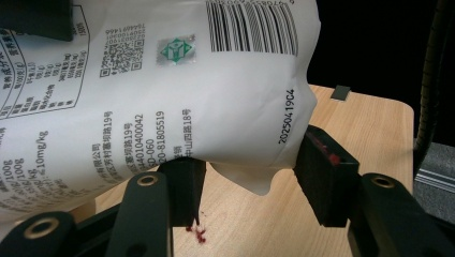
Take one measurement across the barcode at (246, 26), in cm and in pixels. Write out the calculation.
Actual span: about 2.8 cm
Edges: (209, 25), (295, 29)
Span in pixels = sqrt((295 - 209)^2 + (29 - 25)^2) = 86 px
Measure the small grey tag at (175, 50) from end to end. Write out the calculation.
Actual span: about 1.2 cm
Edges: (157, 52), (194, 49)
Span in pixels = sqrt((194 - 157)^2 + (52 - 49)^2) = 37 px
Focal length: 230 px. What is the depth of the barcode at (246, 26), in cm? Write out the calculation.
Depth = focal length * actual span / span in pixels = 230 * 2.8 / 86 = 7.5 cm
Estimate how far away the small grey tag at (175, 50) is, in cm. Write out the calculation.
Depth = focal length * actual span / span in pixels = 230 * 1.2 / 37 = 7.5 cm
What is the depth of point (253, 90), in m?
0.070
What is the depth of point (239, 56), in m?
0.072
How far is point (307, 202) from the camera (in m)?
0.205
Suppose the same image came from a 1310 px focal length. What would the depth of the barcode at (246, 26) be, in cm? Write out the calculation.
Depth = focal length * actual span / span in pixels = 1310 * 2.8 / 86 = 42.7 cm
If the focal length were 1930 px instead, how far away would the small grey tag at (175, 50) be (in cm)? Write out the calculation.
Depth = focal length * actual span / span in pixels = 1930 * 1.2 / 37 = 62.6 cm
